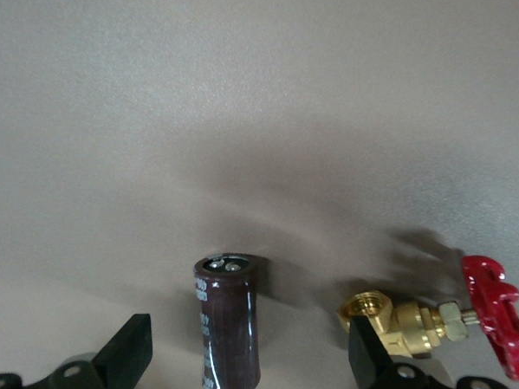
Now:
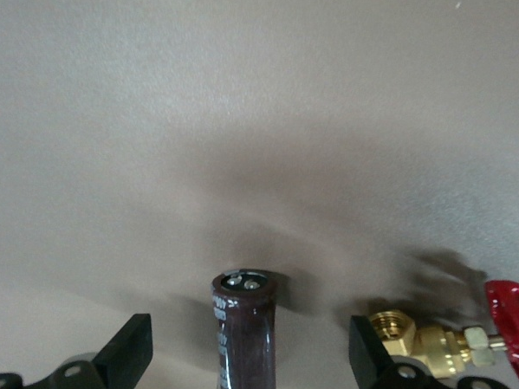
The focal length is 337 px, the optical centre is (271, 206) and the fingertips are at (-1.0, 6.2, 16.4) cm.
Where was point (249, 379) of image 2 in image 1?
[232, 359]
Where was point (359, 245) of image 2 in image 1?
[339, 229]
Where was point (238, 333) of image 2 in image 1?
[219, 313]
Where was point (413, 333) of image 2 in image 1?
[390, 311]
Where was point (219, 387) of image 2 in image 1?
[204, 367]
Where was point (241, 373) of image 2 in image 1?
[223, 353]
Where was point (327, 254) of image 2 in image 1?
[308, 237]
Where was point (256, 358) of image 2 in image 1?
[238, 338]
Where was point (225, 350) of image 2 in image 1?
[207, 330]
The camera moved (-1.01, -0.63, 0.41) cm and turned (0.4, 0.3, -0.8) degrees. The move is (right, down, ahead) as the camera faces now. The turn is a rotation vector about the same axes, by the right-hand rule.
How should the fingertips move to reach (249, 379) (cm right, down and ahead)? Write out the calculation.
Same point in image 1: (232, 359)
Lens distortion: small
Corrected for the turn = (232, 359) rotated by (-0.4, -0.3, 0.8) degrees = (228, 361)
Shift in x = 228 - 249 = -21 px
Pixels from centre = 228 - 271 = -43 px
Depth = (focal length * move right - pixels from centre * move ahead) / shift = (337 * (-1.01) - (-43) * 0.41) / (-21) = (-340.37 - (-17.63)) / (-21) = -322.74 / (-21) = 15.4 cm
Right of the camera = (x - centre x) * depth / focal length = (249 - 271) * 15.4 / 337 = -1.0 cm
Down from the camera = (y - centre y) * depth / focal length = (379 - 206) * 15.4 / 337 = 7.9 cm
Offset = (right, down, depth) - fingertips = (-1.0, 7.9, 15.4) - (-1.0, 6.2, 16.4) = (0.0, 1.7, -1.0) cm
Would closing now pinch that exact spot? maybe
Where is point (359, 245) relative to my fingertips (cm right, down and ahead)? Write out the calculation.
Same point in image 1: (339, 229)
Lens distortion: small
Corrected for the turn = (339, 229) rotated by (-0.4, -0.3, 0.8) degrees = (337, 232)
Shift in x = 337 - 359 = -22 px
Pixels from centre = 337 - 271 = 66 px
Depth = (focal length * move right - pixels from centre * move ahead) / shift = (337 * (-1.01) - 66 * 0.41) / (-22) = (-340.37 - 27.06) / (-22) = -367.43 / (-22) = 16.7 cm
Right of the camera = (x - centre x) * depth / focal length = (359 - 271) * 16.7 / 337 = 4.4 cm
Down from the camera = (y - centre y) * depth / focal length = (245 - 206) * 16.7 / 337 = 1.9 cm
Offset = (right, down, depth) - fingertips = (4.4, 1.9, 16.7) - (-1.0, 6.2, 16.4) = (5.4, -4.3, 0.3) cm
Would closing now pinch that exact spot? no
